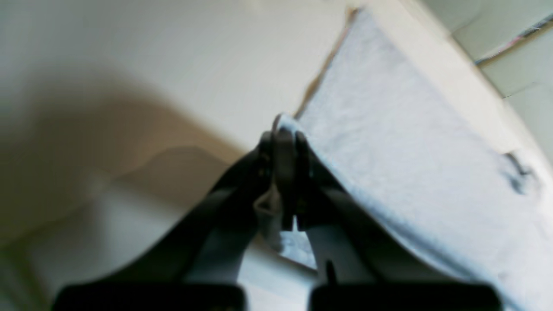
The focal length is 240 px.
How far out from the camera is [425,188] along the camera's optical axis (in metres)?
0.276

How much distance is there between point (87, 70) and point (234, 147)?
0.101 m

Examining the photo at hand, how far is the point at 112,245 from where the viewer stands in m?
0.120

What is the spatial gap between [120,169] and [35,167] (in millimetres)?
37

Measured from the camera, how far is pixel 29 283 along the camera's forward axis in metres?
0.101

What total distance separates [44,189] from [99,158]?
0.027m

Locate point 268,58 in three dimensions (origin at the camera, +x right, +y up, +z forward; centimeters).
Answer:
(-1.2, 9.4, 22.1)

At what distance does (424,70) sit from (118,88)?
1.380 ft

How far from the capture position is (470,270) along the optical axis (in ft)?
0.869

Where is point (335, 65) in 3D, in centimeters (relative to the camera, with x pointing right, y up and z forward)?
(6.2, 10.5, 26.6)

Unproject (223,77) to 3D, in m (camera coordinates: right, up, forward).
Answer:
(-0.046, 0.065, 0.190)

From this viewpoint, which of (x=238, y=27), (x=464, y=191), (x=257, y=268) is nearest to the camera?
(x=257, y=268)

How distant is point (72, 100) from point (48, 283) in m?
0.096

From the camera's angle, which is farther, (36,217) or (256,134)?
(256,134)

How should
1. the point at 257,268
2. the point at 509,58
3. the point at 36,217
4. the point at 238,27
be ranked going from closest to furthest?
the point at 36,217 < the point at 257,268 < the point at 238,27 < the point at 509,58

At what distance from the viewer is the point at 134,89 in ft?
0.501

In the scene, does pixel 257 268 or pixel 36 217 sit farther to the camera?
pixel 257 268

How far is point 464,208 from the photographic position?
0.994ft

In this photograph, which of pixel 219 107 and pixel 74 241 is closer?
pixel 74 241

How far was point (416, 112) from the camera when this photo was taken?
0.321 m

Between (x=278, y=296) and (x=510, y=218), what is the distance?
0.411 meters

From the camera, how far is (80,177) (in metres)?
0.123

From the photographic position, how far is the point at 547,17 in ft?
1.506
